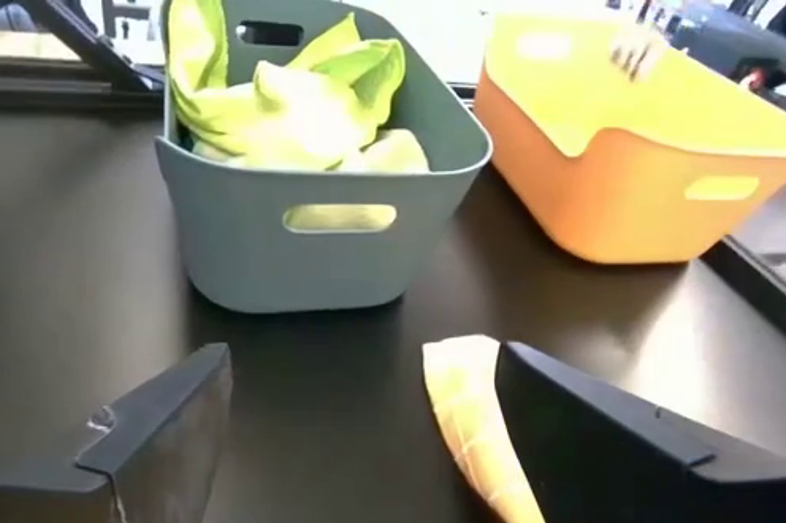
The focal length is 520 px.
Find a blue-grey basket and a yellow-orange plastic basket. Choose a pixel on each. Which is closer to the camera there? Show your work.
Blue-grey basket: at (263, 268), depth ~ 29.2 cm
Yellow-orange plastic basket: at (641, 164), depth ~ 35.4 cm
Compare the depths: 29.2 < 35.4
Closer: blue-grey basket
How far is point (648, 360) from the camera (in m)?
0.358
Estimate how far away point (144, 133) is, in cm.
47.7
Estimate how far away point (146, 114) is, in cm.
50.3
